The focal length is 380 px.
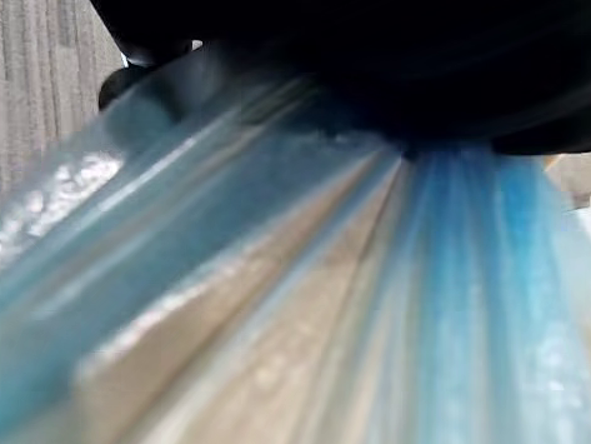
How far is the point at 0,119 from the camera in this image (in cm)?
58.9

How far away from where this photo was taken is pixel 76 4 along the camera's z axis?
69.3 cm

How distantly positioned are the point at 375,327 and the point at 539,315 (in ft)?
0.258

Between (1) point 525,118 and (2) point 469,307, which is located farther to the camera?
(2) point 469,307

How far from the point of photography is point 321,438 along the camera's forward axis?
0.391 feet

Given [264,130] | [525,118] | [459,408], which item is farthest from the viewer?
[459,408]

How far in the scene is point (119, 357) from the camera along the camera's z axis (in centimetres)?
12.3

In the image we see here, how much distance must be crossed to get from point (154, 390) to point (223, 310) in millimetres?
32

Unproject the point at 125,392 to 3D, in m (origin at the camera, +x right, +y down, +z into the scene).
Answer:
(-0.052, 0.052, 0.122)

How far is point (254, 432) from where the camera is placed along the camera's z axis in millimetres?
120

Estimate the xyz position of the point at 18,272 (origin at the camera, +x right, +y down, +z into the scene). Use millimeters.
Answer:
(-90, 16, 134)

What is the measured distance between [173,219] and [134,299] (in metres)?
0.029

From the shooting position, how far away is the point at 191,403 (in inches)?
4.73

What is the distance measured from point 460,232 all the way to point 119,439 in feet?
0.395

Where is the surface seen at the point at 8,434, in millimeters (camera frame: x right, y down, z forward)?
(-82, 61, 116)

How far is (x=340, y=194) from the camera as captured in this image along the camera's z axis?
0.334ft

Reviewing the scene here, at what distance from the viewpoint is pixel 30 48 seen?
24.87 inches

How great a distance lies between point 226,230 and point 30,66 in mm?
683

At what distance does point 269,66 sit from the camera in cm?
9.1

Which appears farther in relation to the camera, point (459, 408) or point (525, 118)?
point (459, 408)

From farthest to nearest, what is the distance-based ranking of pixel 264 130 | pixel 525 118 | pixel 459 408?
pixel 459 408
pixel 264 130
pixel 525 118

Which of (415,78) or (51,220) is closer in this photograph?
(415,78)

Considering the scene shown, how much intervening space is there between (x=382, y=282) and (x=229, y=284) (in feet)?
0.161
